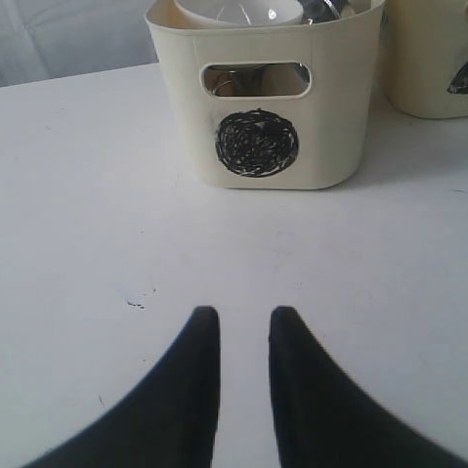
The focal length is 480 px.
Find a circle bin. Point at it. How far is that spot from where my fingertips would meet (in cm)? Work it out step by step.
Where the fingertips would meet: at (244, 341), depth ≈ 12.0 cm
Circle bin: at (296, 137), depth ≈ 38.8 cm
Ahead = object depth − fingertip depth = 38.8 − 12.0 = 26.8 cm
Right of the fingertips ≈ 4.6 cm
Down from the fingertips ≈ -9.3 cm
Straight-line distance = √(ahead² + right² + down²) = √(26.8² + 4.6² + (-9.3)²) = 28.7 cm
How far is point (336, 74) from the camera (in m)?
0.347
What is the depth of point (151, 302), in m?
0.353
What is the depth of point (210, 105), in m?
0.378
